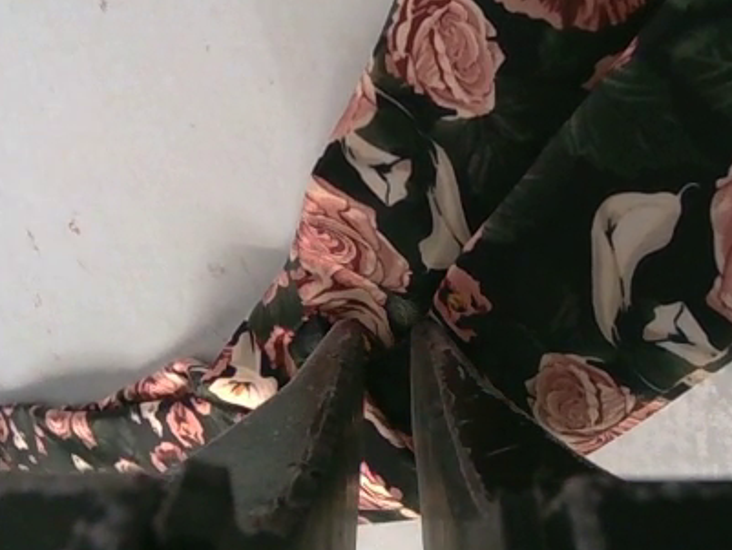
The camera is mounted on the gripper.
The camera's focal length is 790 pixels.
Prompt: Give me the range from the camera to the spot at (86, 185). Measure in inches. Return JSON.
Response: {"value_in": 7.9}

Prompt: Depth reading at the spot at (395, 42) (inches)? Return JSON.
Response: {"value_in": 4.4}

Prompt: How far back from the lens is the spot at (384, 399) (inches)? Return JSON.
Response: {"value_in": 5.8}

Prompt: Give me the range from the camera to the spot at (417, 507). Measure in inches. Return JSON.
Response: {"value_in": 6.2}

Prompt: Estimate how far from the lens the spot at (4, 309) is. Measure in inches. Return JSON.
Response: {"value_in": 11.2}

Prompt: Taking the spot at (391, 64) as the reference, how far behind it is the spot at (371, 465) in depth (inches)? Return JSON.
Response: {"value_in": 1.7}

